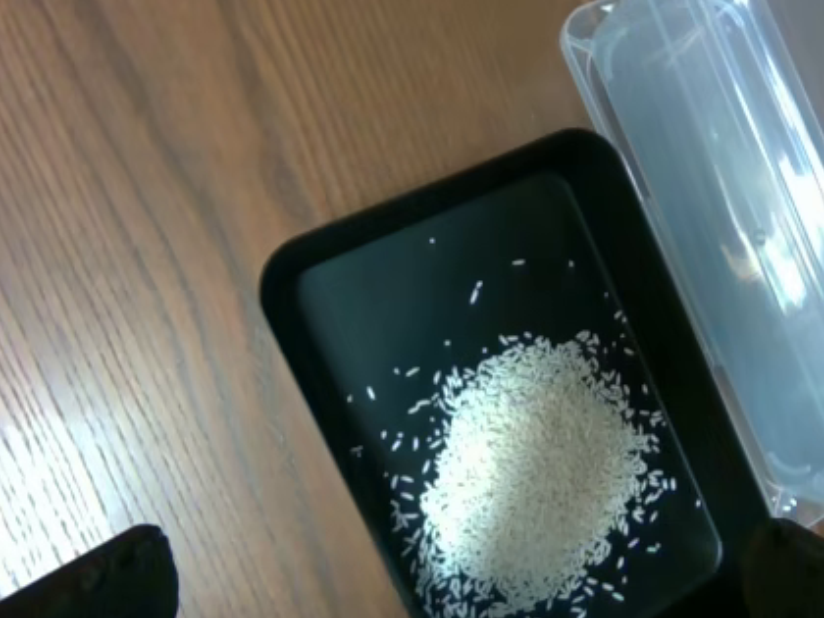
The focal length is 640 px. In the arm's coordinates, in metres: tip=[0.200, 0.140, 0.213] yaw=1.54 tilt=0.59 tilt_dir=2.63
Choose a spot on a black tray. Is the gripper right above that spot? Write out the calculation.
Black tray: at (369, 281)
Going straight down, the gripper lands at: (320, 428)
Error right in the picture ~ 0.023 m
Error up in the picture ~ 0.071 m
Picture right, in the arm's axes = (cos(yaw), sin(yaw)) = (cos(1.54), sin(1.54)) = (0.031, 1.000)
Picture up, in the arm's axes = (-sin(yaw), cos(yaw)) = (-1.000, 0.031)
Move = error right * picture right + error up * picture up = 0.023 * (0.031, 1.000) + 0.071 * (-1.000, 0.031) = (-0.070, 0.025) m
Goal = tip + move = (0.200, 0.140) + (-0.070, 0.025) = (0.130, 0.165) m
Length of the move = sqrt((-0.070)**2 + 0.025**2) = 0.074 m
Lined up (within 0.02 m)? 0.074 >= 0.02, so no
